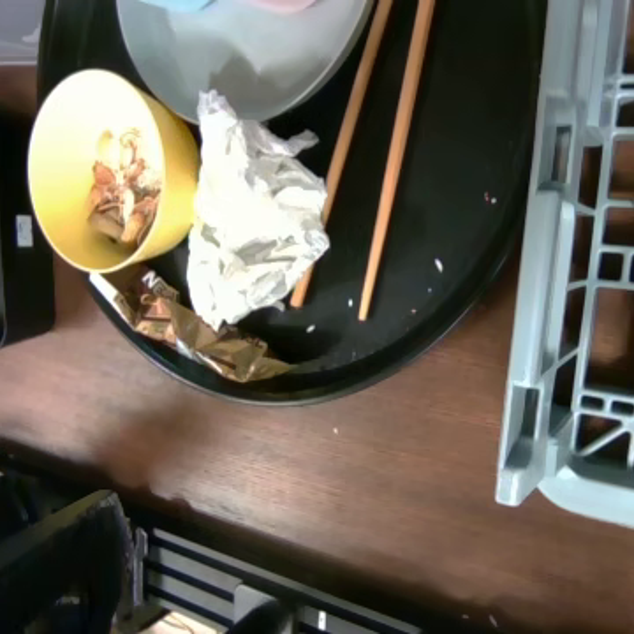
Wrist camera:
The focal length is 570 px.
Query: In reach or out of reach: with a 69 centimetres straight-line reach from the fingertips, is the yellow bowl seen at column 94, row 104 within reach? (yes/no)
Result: Yes.
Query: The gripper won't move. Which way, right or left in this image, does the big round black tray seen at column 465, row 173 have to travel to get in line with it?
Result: left
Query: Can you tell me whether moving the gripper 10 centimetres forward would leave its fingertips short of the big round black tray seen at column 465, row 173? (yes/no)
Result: Yes.
